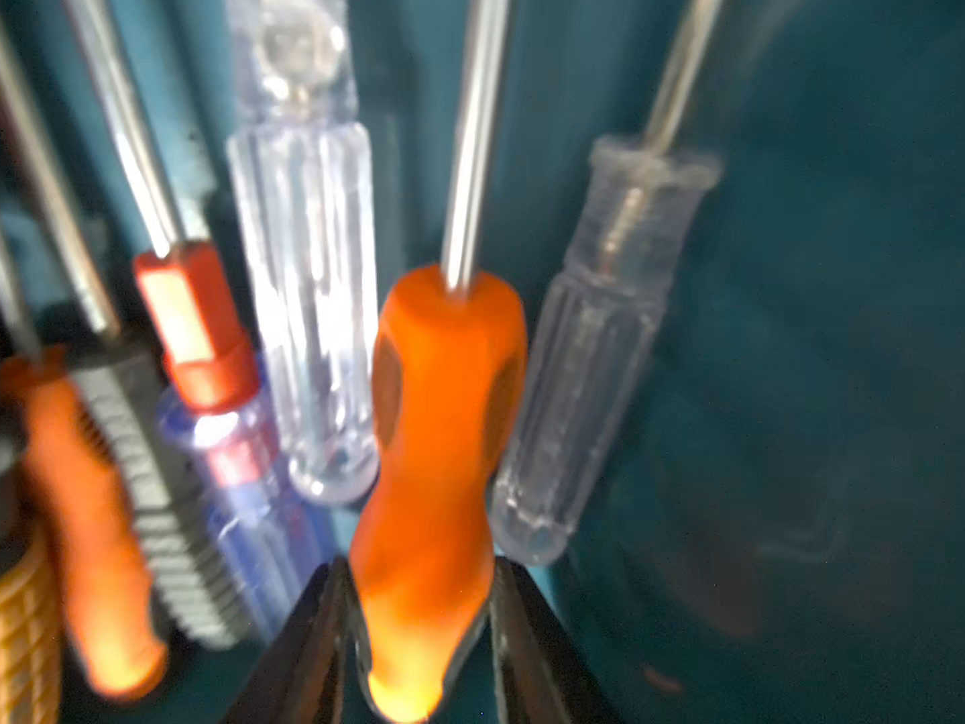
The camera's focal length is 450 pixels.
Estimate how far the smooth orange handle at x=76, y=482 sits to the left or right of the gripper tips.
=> The lateral offset of the smooth orange handle at x=76, y=482 from the gripper fingertips is 0.07 metres left.
